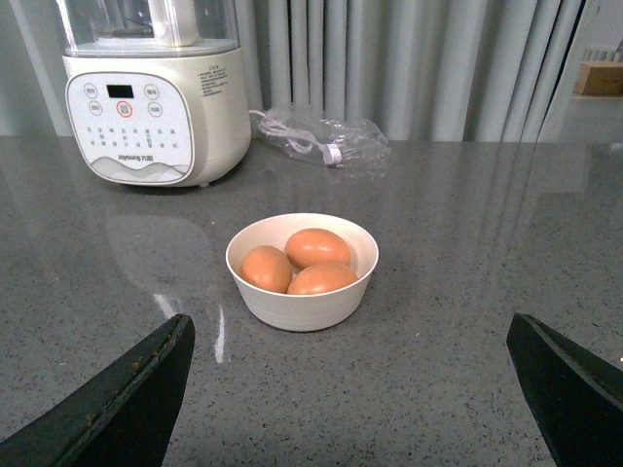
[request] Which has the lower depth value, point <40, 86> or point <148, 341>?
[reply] Point <148, 341>.
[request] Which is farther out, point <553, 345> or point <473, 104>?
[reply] Point <473, 104>.
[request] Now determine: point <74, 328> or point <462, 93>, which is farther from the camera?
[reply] Point <462, 93>.
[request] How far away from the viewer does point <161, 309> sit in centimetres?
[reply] Roughly 31.5cm.
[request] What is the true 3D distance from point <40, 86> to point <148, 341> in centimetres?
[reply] Roughly 83.2cm.
